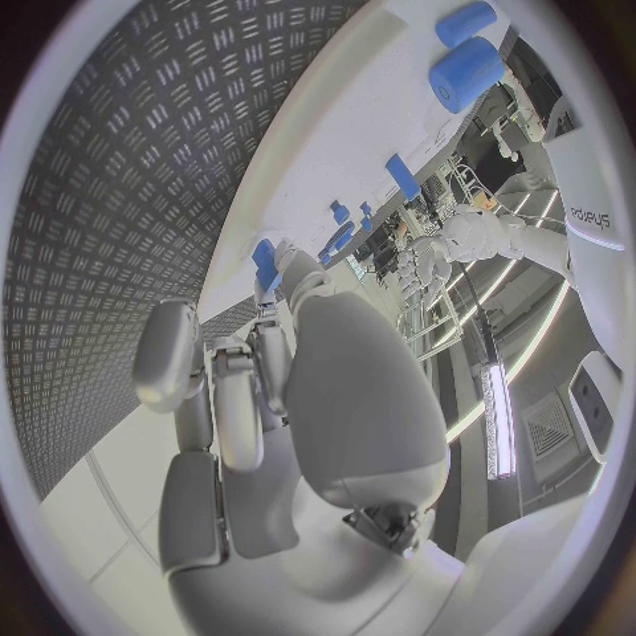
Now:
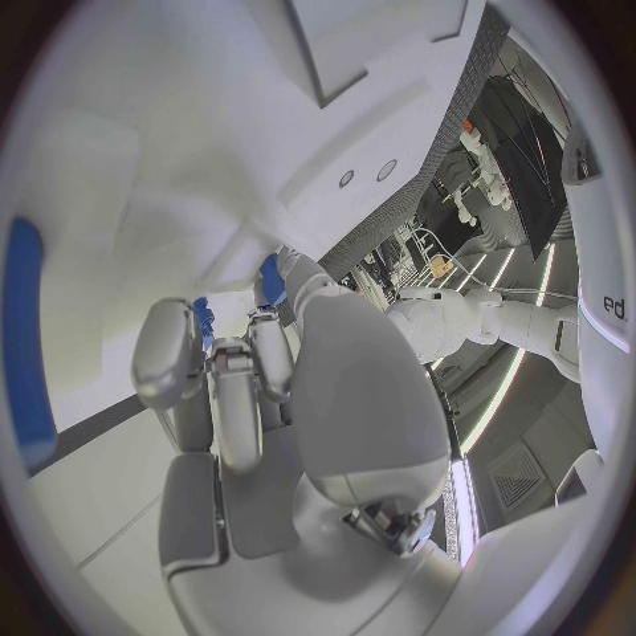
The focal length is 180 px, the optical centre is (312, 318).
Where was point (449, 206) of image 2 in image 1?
[489, 139]
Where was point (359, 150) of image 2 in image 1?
[432, 139]
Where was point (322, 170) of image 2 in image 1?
[419, 148]
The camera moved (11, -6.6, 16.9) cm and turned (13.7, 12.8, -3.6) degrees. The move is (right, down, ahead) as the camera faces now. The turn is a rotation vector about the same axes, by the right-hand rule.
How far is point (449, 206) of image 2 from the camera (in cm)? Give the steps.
In image 1: (489, 139)
Lens distortion: too large to triangulate
Depth: about 243.9 cm
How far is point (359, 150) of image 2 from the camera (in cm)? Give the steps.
In image 1: (432, 139)
Lens distortion: too large to triangulate
Depth: about 9.1 cm
